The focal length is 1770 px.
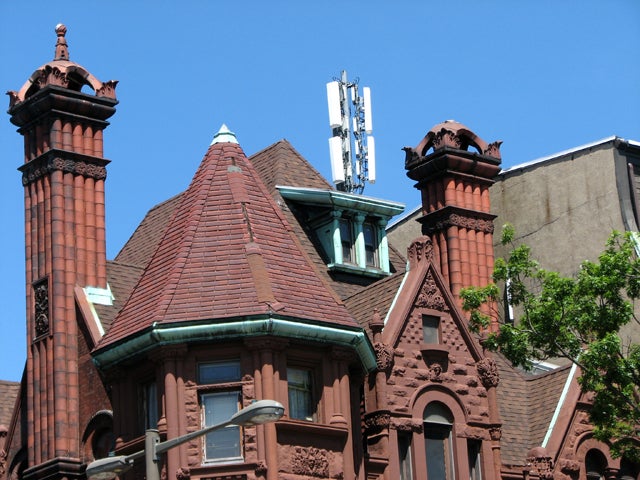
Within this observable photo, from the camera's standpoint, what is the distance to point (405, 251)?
207 ft

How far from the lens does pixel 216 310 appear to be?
38594 millimetres

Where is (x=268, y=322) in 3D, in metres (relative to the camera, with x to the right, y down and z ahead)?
(-1.11, 1.78, 38.12)

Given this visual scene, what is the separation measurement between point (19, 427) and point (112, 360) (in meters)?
5.96

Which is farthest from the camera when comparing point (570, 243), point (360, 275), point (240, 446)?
point (570, 243)

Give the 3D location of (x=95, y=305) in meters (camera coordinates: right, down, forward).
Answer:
(-5.49, 1.60, 43.22)

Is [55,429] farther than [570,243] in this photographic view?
No

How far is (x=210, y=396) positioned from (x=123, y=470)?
9.71 metres

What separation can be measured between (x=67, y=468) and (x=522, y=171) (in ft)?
78.8

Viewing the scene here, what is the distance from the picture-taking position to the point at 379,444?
4084cm

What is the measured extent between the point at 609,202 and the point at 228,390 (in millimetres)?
22318

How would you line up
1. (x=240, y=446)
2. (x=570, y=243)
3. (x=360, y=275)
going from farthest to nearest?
(x=570, y=243), (x=360, y=275), (x=240, y=446)

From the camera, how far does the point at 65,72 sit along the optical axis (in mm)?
44875

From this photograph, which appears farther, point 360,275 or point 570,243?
point 570,243

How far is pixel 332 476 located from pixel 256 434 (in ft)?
6.89

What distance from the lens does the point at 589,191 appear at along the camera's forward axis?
57.9 meters

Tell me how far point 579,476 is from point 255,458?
10.6m

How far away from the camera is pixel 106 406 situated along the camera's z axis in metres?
41.7

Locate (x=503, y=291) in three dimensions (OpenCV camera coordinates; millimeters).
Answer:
(6054, 1699, 58312)

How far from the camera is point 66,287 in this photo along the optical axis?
43.3 m

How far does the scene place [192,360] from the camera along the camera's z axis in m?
38.6

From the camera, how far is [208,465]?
124 feet
